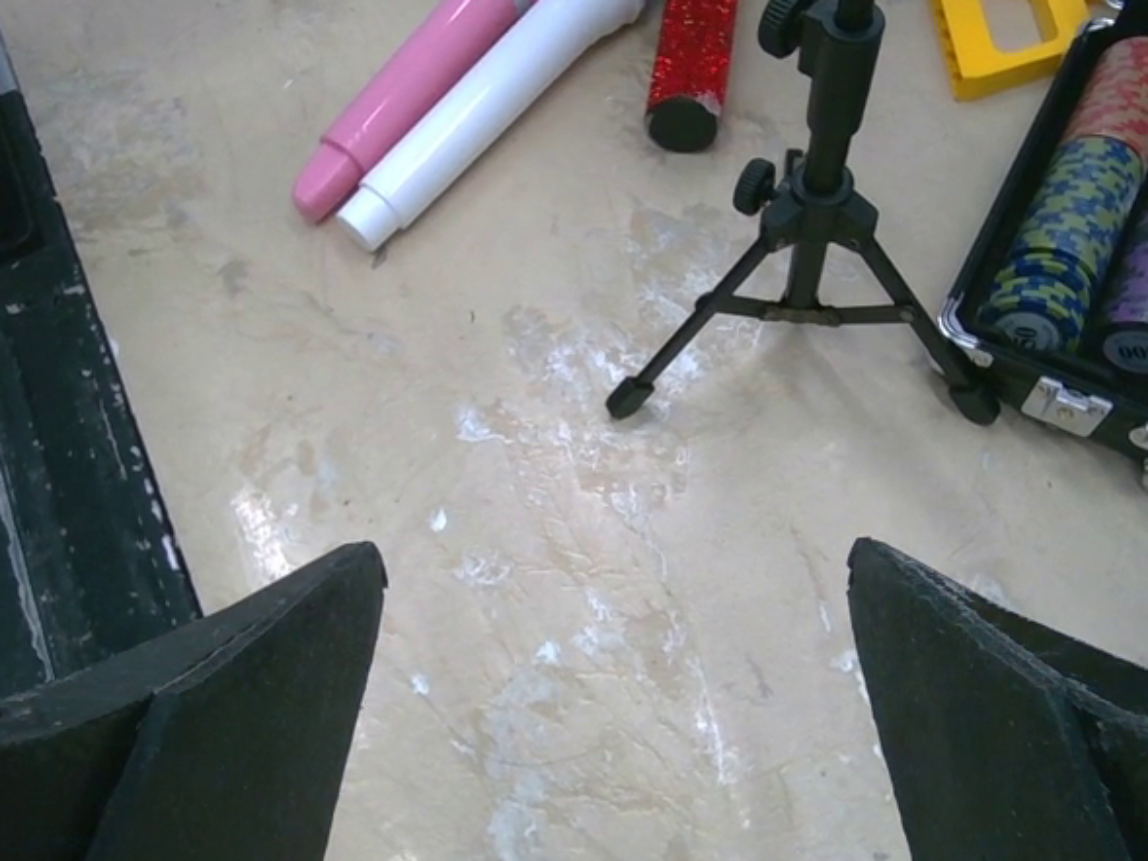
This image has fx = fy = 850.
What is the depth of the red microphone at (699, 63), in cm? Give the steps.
Real size: about 3.6 cm
Endpoints: (657, 56), (728, 69)
Size in pixels = sqrt((728 - 657)^2 + (69 - 56)^2) = 72 px
Distance = focal length * real size / size in pixels = 850 * 3.6 / 72 = 42.5 cm
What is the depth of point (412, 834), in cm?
32.0
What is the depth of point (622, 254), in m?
0.419
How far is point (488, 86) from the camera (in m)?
0.431
